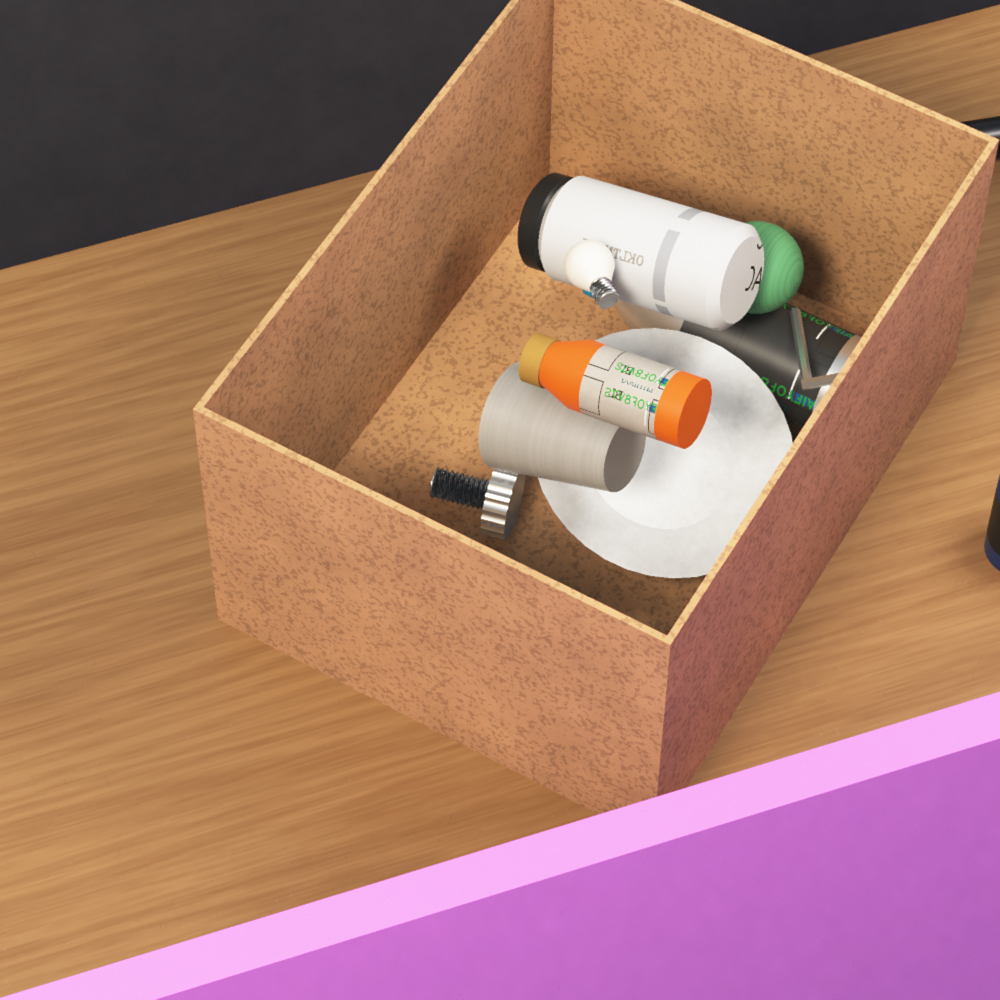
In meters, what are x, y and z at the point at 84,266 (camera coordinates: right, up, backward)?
(-0.269, 0.151, -2.217)

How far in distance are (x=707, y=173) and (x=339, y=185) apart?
0.255 meters

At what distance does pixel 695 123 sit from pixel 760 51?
98 millimetres

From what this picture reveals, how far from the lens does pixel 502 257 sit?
2.219 m

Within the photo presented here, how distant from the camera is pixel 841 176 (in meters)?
2.091

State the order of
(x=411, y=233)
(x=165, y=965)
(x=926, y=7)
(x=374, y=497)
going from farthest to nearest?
(x=926, y=7), (x=411, y=233), (x=374, y=497), (x=165, y=965)

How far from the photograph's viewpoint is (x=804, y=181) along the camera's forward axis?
6.937 feet

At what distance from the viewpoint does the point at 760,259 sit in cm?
205.0

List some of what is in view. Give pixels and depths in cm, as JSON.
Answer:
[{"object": "bulb", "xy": [592, 271], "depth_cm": 201.8}, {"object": "hex key", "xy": [803, 355], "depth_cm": 208.0}]

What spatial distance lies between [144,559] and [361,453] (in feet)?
0.499

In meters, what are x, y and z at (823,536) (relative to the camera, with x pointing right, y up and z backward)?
(0.193, -0.022, -2.043)

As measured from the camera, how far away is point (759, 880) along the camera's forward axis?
4.641ft

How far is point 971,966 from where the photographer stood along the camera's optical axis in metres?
1.568

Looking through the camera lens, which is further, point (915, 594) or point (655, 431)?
point (915, 594)

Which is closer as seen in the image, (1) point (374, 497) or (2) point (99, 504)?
(1) point (374, 497)

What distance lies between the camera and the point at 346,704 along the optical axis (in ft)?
6.679

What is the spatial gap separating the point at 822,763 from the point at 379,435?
0.806 meters

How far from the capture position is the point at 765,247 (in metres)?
2.072
